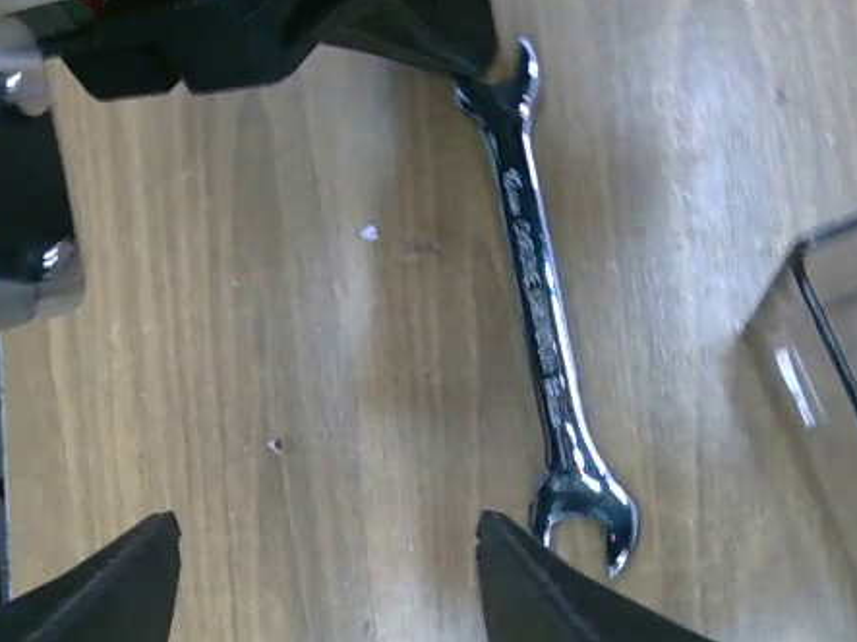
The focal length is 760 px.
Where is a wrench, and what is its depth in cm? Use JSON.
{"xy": [577, 486], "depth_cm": 20.4}
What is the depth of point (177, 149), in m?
0.253
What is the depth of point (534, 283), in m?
0.210
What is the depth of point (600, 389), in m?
0.204
